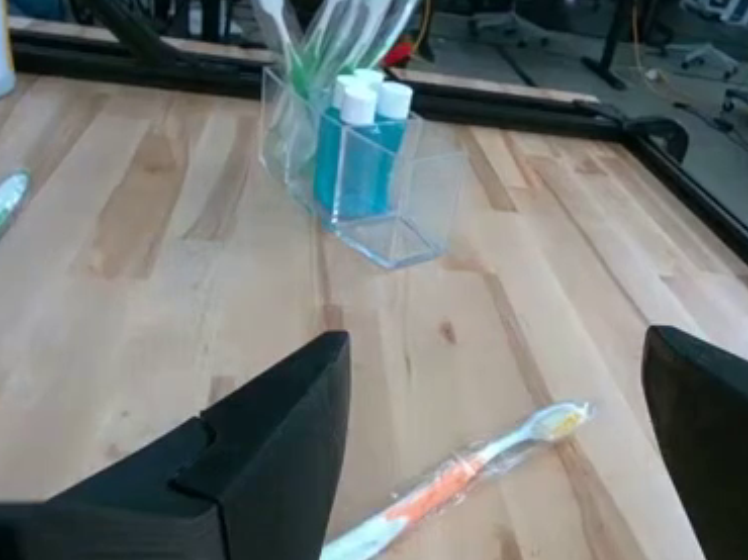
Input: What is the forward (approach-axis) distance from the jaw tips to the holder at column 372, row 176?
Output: 35.8 centimetres.
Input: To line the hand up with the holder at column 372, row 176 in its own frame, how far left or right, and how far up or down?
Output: Left by 6.3 centimetres, down by 5.8 centimetres.
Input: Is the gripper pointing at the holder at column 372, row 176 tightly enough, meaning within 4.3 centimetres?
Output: No.
